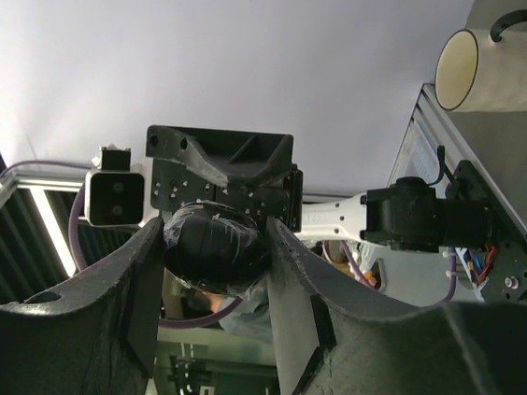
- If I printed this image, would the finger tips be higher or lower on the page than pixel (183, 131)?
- lower
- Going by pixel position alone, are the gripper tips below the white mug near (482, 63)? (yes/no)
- yes
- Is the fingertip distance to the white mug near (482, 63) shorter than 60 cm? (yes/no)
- yes
